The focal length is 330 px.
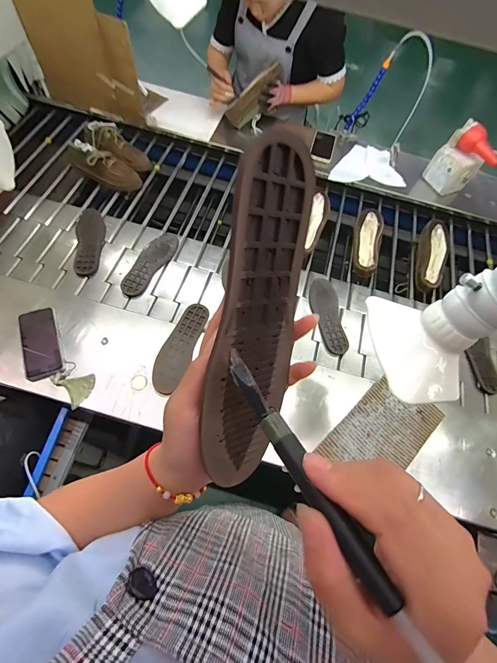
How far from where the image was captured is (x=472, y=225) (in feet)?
3.934

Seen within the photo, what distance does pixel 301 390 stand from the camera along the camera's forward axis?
0.774 m

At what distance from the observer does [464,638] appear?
130mm

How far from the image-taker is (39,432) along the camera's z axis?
728mm

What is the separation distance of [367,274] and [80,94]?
1.217 m

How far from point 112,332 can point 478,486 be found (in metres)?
0.901

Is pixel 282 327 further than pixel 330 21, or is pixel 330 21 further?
pixel 330 21

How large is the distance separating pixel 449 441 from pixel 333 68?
133.6cm

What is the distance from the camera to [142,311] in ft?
2.864

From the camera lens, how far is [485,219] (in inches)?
46.02

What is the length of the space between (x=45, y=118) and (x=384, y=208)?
131.3 centimetres

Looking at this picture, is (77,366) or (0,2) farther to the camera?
(0,2)

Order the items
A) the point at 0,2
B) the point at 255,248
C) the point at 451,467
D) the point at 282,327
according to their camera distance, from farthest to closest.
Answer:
the point at 0,2 → the point at 451,467 → the point at 282,327 → the point at 255,248

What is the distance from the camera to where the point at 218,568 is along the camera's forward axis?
0.233m

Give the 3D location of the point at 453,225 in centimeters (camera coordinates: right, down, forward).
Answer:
(72.4, -37.5, 115.6)

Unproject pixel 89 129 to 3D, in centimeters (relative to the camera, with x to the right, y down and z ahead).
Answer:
(-51.8, -65.8, 107.0)

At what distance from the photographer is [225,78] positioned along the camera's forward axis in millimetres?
1167

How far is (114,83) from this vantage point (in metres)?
1.096

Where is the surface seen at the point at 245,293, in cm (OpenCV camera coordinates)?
(-0.2, -2.4, 21.2)

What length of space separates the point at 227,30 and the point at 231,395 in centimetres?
157.7

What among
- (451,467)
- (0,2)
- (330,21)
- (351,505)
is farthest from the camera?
(330,21)

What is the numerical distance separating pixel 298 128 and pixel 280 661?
1.696 meters

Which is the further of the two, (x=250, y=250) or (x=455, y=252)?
(x=455, y=252)
